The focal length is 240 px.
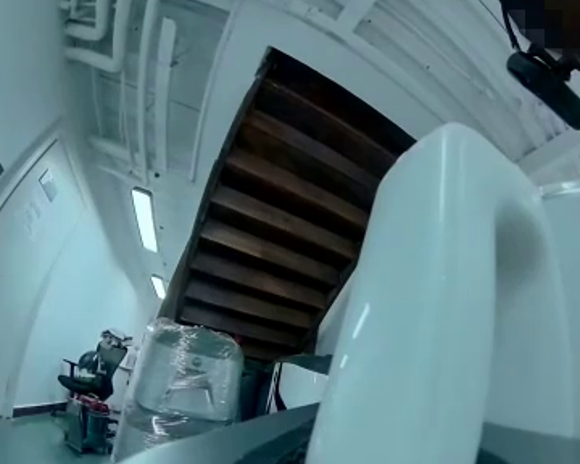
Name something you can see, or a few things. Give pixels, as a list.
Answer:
- handle (413, 345)

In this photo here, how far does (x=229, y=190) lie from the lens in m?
1.840

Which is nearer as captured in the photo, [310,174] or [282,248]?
[310,174]

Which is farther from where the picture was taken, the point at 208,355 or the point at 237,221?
the point at 237,221

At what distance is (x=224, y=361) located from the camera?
3.862 feet

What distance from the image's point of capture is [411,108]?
4.348ft

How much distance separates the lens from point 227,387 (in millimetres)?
1116

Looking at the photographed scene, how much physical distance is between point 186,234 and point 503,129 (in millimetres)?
3709

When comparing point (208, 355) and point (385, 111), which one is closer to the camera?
point (208, 355)

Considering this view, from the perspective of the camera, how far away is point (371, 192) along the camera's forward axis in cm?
178.3

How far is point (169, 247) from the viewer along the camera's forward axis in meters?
3.851

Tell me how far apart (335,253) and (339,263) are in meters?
0.155

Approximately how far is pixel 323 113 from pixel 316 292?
1489 millimetres

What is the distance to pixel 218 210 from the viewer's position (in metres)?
1.867

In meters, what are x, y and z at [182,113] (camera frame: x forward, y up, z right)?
(2.025, 0.985, -0.916)

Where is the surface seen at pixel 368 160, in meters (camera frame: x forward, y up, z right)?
(1.743, 0.549, 0.554)

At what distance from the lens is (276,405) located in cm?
120.5

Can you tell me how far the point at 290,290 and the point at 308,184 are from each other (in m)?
0.934
